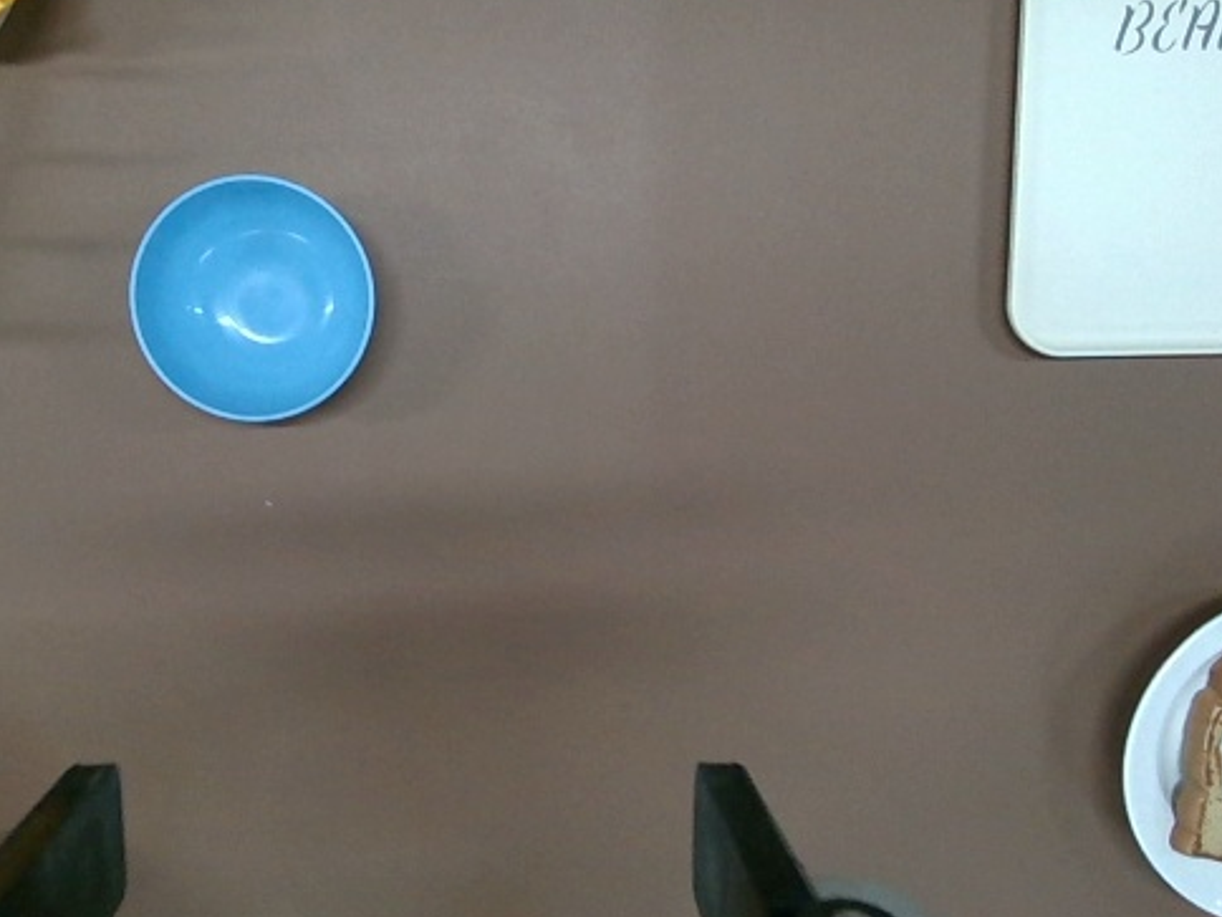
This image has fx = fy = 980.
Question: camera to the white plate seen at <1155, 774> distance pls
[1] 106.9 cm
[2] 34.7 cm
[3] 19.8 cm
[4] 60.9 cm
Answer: 4

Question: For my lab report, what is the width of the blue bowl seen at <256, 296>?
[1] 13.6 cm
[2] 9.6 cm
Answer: 1

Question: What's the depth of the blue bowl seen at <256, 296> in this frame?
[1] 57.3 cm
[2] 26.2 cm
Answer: 1

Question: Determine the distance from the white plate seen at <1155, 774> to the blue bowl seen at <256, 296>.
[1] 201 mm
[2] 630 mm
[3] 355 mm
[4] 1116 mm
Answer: 2

